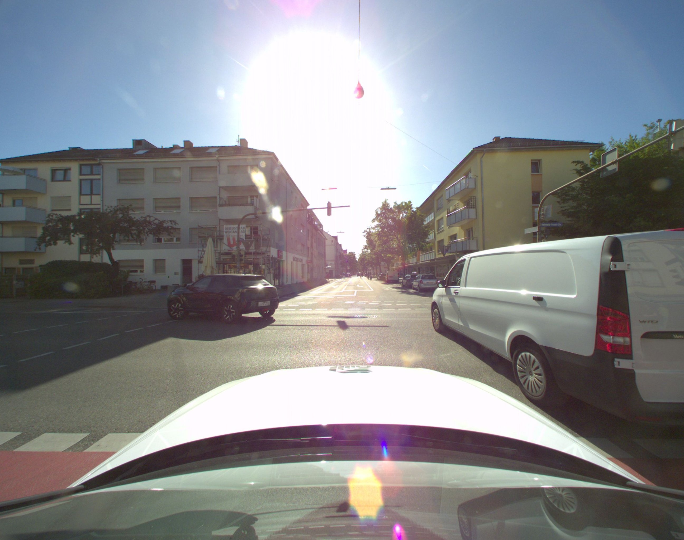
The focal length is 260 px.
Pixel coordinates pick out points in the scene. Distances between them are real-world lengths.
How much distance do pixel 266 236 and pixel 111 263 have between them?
47.8 feet

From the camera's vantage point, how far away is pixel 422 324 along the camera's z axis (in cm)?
710

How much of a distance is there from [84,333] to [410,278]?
23.7 m

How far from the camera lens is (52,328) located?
739 centimetres

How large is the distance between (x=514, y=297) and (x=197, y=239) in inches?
1024

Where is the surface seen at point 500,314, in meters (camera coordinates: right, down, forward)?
(2.09, 0.62, 3.47)

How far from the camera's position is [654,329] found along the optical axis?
1896 mm

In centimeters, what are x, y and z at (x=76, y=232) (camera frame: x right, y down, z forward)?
(-1572, -205, 1488)

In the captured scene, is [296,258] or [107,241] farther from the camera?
[296,258]

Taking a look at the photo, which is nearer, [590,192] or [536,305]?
[536,305]

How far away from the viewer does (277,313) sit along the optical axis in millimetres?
8908

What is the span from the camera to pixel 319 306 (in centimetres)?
1198

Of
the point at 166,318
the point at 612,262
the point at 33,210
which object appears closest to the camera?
the point at 612,262

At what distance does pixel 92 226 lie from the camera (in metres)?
15.5

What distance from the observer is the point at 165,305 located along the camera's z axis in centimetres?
1370

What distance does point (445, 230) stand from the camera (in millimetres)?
30895

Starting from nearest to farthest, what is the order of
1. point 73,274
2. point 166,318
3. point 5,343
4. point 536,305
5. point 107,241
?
point 536,305
point 5,343
point 166,318
point 107,241
point 73,274

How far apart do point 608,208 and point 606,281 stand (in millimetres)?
20121

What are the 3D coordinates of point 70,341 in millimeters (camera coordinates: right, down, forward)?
(-6404, 1681, 5934)

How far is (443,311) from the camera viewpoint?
5.79 metres

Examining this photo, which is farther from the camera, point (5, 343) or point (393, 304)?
point (393, 304)

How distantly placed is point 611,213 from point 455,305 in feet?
61.3

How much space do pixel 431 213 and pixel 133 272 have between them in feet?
115
